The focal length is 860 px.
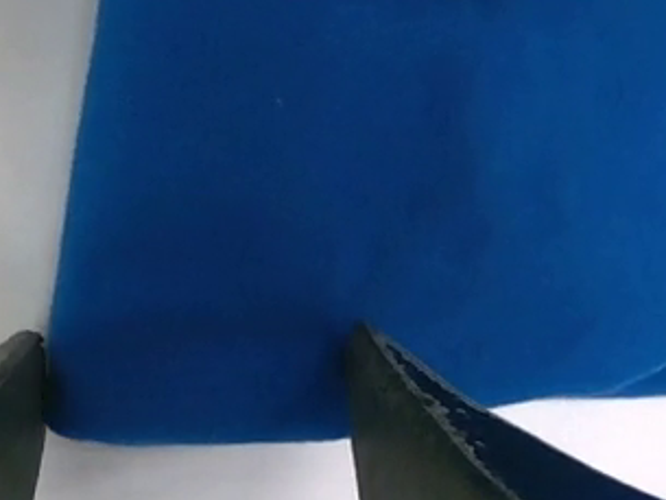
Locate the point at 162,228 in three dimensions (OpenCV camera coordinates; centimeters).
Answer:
(-2.8, -0.4, 13.9)

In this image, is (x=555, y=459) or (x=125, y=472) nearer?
(x=555, y=459)

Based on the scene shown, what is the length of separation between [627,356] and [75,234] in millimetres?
130

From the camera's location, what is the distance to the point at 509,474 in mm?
90

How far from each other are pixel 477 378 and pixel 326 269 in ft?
0.149

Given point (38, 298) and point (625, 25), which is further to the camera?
point (625, 25)

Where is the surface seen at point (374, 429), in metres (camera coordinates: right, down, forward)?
(0.006, 0.026, 0.129)

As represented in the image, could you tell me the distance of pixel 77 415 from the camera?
14.0cm

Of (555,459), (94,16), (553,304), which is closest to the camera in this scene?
(555,459)

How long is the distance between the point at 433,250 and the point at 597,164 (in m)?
0.043

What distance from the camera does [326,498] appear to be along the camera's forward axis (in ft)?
0.627

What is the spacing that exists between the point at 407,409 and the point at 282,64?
63 mm

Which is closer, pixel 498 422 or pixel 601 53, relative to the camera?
pixel 498 422

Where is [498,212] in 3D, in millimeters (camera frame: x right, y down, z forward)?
(32, -7, 173)

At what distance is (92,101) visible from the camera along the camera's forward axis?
0.131 metres

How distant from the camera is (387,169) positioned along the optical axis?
15.8 cm

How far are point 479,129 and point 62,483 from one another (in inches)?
4.04

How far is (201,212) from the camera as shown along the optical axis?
14.2cm

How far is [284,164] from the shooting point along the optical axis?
0.482 ft

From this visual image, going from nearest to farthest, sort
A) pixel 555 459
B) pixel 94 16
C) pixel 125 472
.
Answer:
pixel 555 459
pixel 94 16
pixel 125 472

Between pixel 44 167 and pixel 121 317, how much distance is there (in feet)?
0.092

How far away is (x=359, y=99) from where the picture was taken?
0.151m

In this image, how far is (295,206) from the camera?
0.493 feet
